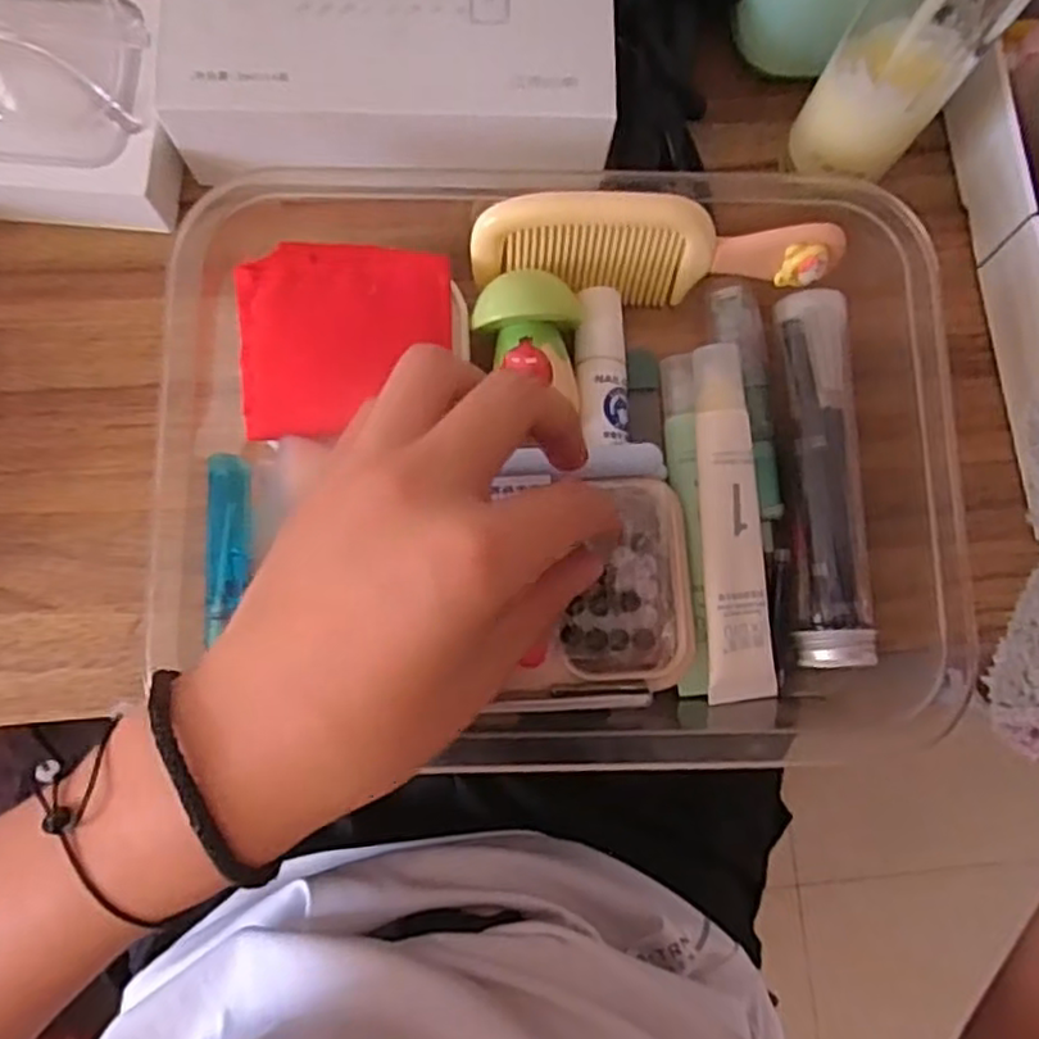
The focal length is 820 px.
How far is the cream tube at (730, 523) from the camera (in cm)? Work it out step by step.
Edge pixels: (725, 343), (744, 700)
True size ~ 12.6 cm
Size in the image = sqrt((744 - 725)**2 + (700 - 343)**2) = 358 px
Distance from the camera = focal length * true size / size in the image = 820 * 12.6 / 358 = 28.9 cm
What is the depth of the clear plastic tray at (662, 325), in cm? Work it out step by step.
Edge pixels: (156, 470), (960, 470)
True size ~ 29.0 cm
Size in the image = 960 - 156 = 804 px
Distance from the camera = focal length * true size / size in the image = 820 * 29.0 / 804 = 29.6 cm
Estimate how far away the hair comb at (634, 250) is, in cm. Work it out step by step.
Edge pixels: (469, 240), (841, 259)
True size ~ 13.8 cm
Size in the image = sqrt((841 - 469)**2 + (259 - 240)**2) = 372 px
Distance from the camera = focal length * true size / size in the image = 820 * 13.8 / 372 = 30.4 cm
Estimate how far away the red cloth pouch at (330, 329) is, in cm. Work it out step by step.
Edge pixels: (239, 341), (453, 341)
True size ~ 7.5 cm
Size in the image = 453 - 239 = 214 px
Distance from the camera = focal length * true size / size in the image = 820 * 7.5 / 214 = 28.7 cm
